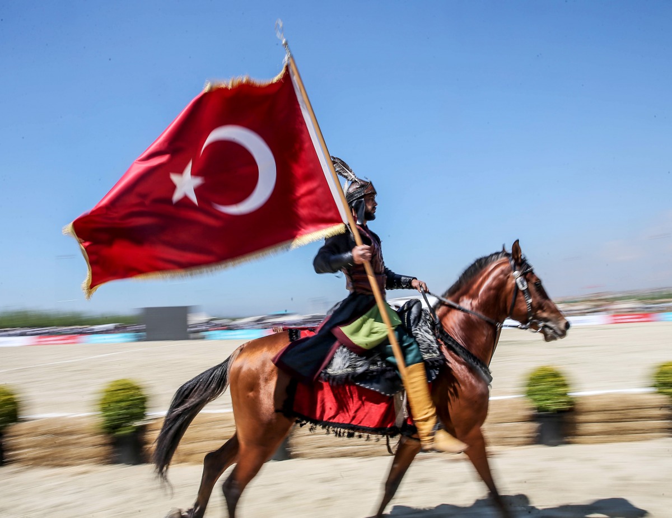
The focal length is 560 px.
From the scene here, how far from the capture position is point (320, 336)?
4.12 meters

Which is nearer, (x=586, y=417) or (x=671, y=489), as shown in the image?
(x=671, y=489)

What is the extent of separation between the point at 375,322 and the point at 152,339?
21.9 m

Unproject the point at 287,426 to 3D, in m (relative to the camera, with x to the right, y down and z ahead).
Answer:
(-0.36, 1.24, 4.16)

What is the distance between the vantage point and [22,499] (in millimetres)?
5234

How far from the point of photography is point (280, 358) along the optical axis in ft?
13.3

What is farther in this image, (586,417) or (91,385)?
(91,385)

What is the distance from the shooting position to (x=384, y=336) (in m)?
4.02

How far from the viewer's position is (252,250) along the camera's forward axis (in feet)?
12.9

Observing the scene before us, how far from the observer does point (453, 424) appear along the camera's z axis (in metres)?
4.10

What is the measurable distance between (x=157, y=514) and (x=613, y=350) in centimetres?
1204

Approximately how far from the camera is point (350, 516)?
465cm

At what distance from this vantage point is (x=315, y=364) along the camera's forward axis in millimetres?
4055

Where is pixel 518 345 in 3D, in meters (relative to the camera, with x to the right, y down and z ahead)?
(5.37, 2.54, 16.56)

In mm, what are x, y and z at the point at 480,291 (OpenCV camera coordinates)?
(1143, 257, 4438)

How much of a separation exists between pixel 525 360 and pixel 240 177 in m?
10.7

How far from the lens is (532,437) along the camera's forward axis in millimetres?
6086

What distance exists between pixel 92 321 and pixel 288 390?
28423 millimetres

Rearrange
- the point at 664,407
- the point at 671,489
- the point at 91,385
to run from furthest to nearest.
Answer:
the point at 91,385 > the point at 664,407 > the point at 671,489

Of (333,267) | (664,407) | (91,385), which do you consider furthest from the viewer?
(91,385)

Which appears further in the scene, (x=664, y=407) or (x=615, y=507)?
(x=664, y=407)

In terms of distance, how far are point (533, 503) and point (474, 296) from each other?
1.84 m

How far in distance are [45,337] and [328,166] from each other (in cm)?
2540
